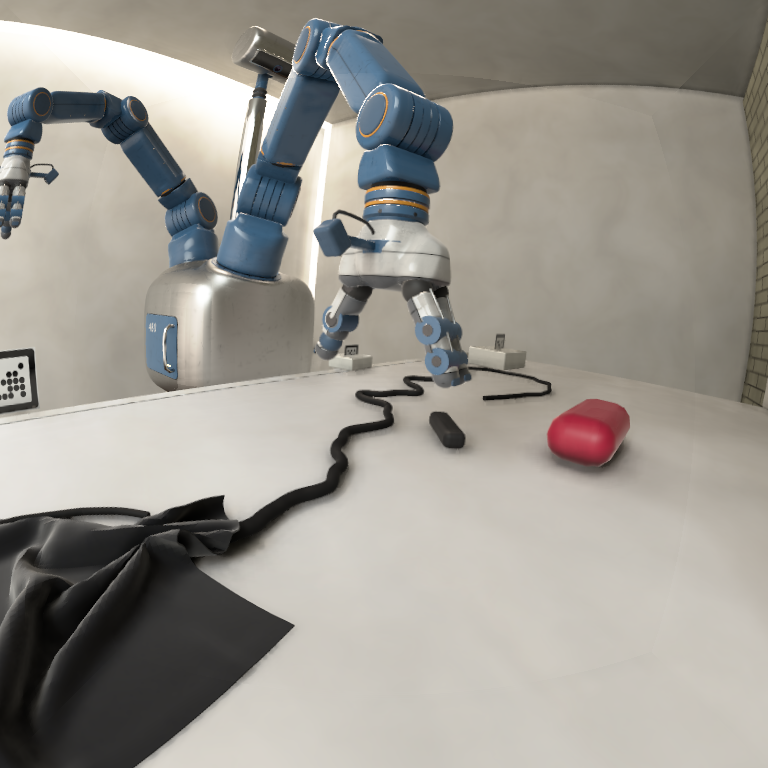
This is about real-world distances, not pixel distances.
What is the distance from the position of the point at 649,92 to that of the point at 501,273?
1572 millimetres

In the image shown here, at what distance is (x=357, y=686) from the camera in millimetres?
141

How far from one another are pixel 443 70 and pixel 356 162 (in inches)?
42.55

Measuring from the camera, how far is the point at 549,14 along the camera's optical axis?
3.947 feet

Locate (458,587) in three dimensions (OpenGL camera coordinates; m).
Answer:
(0.045, -0.124, -0.217)

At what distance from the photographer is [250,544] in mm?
241

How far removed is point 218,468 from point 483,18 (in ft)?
7.466

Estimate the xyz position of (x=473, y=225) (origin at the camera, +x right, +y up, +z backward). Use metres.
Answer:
(0.573, 1.015, -2.357)

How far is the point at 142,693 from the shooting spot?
0.361ft

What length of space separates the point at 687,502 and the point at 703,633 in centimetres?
21.9

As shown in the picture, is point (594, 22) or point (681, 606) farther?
point (594, 22)

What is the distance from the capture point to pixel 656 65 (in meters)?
1.301

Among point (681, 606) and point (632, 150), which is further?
point (632, 150)

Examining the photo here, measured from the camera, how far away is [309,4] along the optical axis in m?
1.324

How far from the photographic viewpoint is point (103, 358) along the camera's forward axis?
6.580 ft

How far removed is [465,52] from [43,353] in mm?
2983

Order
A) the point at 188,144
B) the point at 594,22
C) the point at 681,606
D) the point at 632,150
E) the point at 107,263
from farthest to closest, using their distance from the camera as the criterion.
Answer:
1. the point at 188,144
2. the point at 107,263
3. the point at 632,150
4. the point at 594,22
5. the point at 681,606

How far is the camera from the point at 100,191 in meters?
1.734

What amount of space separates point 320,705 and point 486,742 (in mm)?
71

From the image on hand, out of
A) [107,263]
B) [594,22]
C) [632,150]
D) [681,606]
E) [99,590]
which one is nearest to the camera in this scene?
[99,590]

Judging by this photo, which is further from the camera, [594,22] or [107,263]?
[107,263]

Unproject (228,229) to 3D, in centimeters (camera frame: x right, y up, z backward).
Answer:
(-30.7, 30.5, -70.1)

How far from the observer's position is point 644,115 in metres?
1.594
